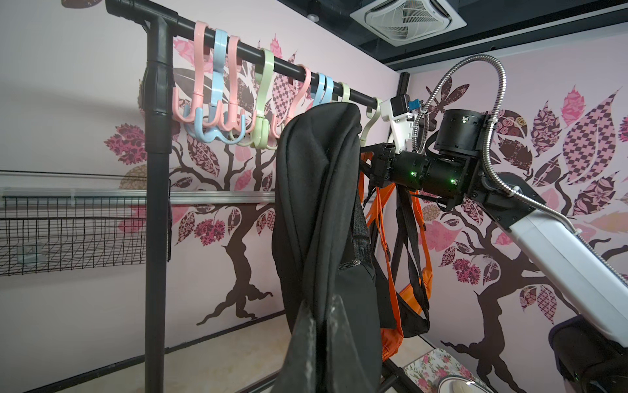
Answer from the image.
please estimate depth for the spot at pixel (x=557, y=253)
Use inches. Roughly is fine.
11
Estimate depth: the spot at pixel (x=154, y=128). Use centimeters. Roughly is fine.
24
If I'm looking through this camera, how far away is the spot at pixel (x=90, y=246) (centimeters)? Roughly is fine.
49
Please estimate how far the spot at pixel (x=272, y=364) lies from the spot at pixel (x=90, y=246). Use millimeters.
532
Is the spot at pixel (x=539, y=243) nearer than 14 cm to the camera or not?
Nope.
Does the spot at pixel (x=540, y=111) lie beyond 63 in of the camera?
Nope.
